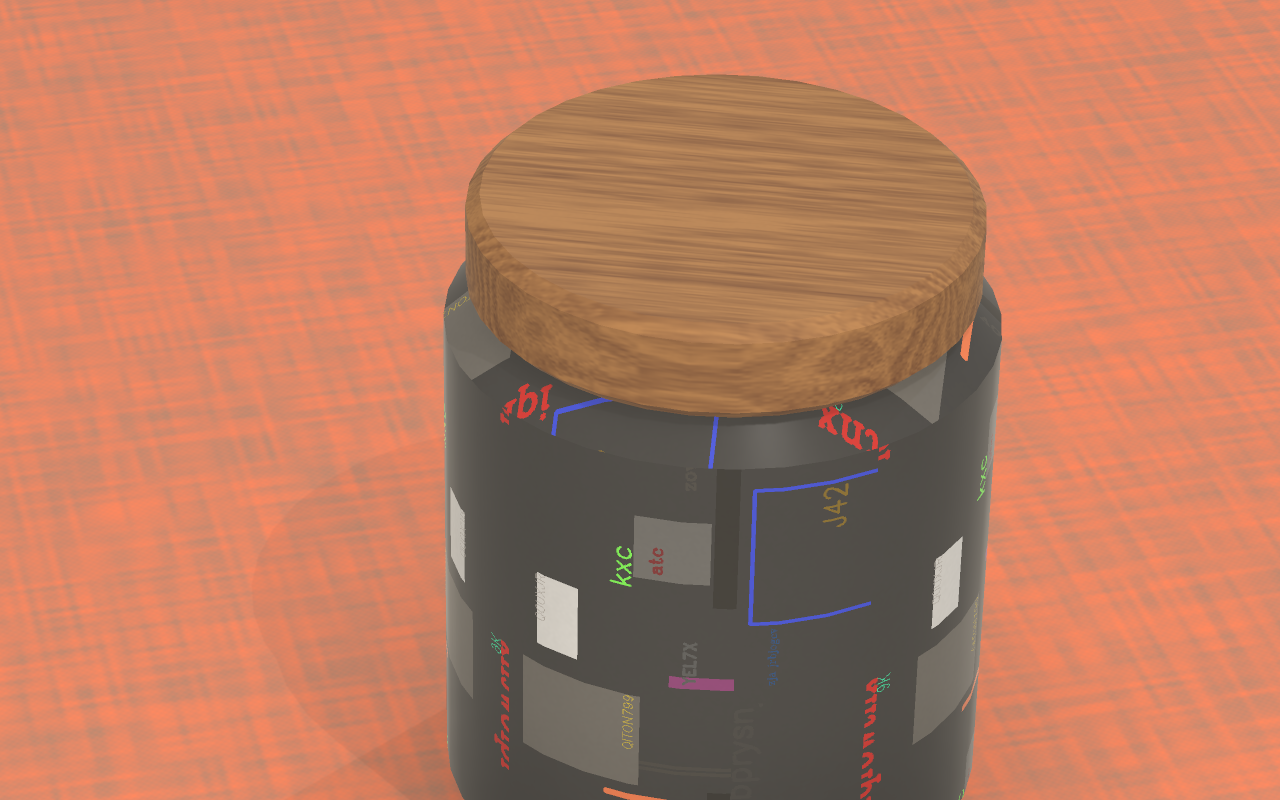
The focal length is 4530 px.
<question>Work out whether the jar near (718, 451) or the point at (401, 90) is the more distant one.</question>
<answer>the point at (401, 90)</answer>
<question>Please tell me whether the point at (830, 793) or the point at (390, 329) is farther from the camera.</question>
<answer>the point at (390, 329)</answer>
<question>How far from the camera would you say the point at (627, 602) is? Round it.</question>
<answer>63 centimetres</answer>
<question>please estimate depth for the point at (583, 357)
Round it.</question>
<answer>61 centimetres</answer>
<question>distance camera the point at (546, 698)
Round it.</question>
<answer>64 centimetres</answer>
